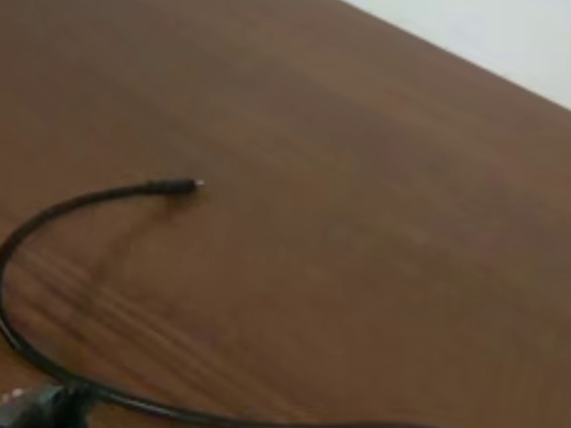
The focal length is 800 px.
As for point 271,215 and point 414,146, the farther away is point 414,146.
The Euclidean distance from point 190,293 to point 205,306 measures 9 mm.
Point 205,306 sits 356 mm from the camera.
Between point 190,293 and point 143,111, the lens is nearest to point 190,293.
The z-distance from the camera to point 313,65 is 563 mm.
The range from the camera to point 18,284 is 348 mm.
